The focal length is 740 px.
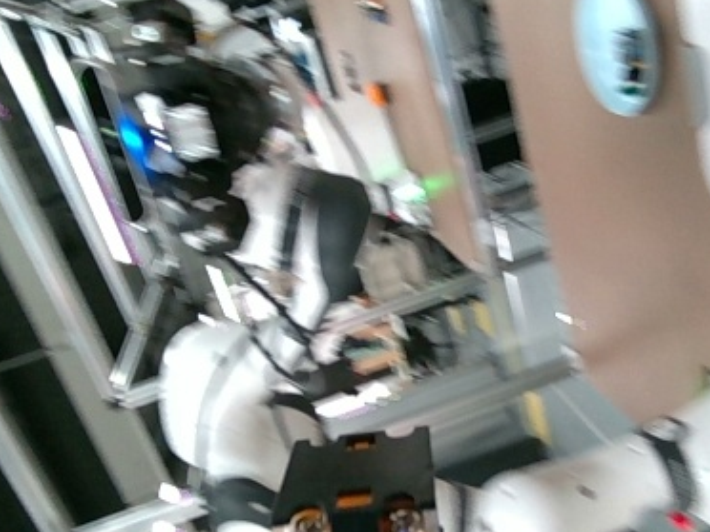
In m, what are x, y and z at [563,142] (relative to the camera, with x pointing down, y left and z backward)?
(-0.218, -0.369, -1.285)

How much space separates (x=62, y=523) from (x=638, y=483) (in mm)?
1258

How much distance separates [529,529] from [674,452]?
8.60 inches

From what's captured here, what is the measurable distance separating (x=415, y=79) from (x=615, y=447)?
5.483ft

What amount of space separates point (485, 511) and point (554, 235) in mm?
743

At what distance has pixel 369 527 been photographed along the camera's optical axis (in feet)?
0.409

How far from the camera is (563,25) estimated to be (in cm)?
113.8

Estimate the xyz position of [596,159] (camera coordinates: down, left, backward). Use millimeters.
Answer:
(-172, -390, -1170)

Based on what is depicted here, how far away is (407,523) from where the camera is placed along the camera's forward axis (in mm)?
126

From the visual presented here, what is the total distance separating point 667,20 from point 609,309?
0.599 meters

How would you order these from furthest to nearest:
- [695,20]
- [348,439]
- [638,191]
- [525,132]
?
1. [525,132]
2. [638,191]
3. [695,20]
4. [348,439]

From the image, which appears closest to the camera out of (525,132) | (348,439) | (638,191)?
(348,439)

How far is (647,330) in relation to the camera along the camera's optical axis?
1.175 metres

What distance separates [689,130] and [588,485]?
1.509ft

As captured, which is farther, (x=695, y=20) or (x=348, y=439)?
(x=695, y=20)

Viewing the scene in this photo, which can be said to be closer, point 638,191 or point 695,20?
point 695,20

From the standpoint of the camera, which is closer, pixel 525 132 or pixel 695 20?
pixel 695 20

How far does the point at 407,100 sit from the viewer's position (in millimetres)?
2604

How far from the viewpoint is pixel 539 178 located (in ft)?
4.838

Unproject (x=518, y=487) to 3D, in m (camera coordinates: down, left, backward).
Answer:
(0.280, -0.207, -0.904)

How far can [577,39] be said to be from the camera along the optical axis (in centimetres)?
110.7

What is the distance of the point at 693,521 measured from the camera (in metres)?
0.935

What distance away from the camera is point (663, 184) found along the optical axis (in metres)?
0.979
